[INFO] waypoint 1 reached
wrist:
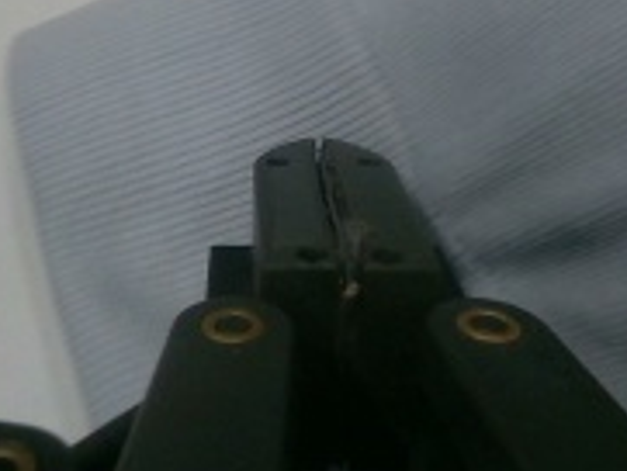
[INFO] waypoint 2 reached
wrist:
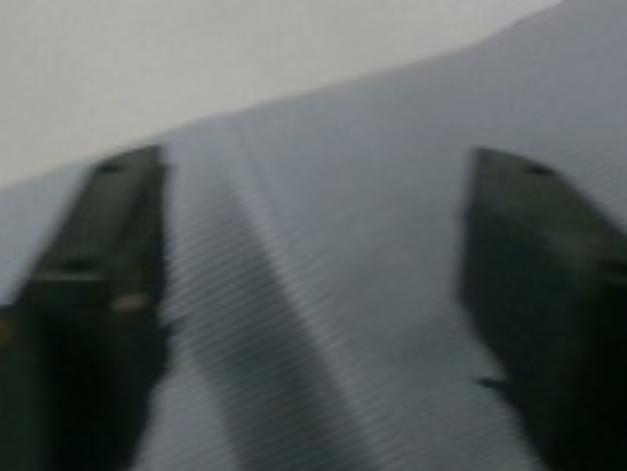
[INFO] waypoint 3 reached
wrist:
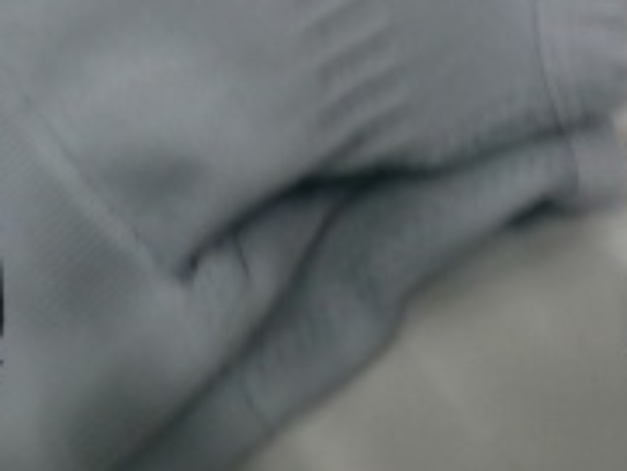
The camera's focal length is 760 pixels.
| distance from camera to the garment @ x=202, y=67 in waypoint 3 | 0.14 metres |
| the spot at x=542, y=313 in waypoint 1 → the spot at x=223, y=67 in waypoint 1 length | 0.07 metres |
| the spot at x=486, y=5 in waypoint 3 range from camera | 0.14 metres |
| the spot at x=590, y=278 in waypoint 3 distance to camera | 0.15 metres |
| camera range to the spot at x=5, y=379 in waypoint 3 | 0.13 metres |
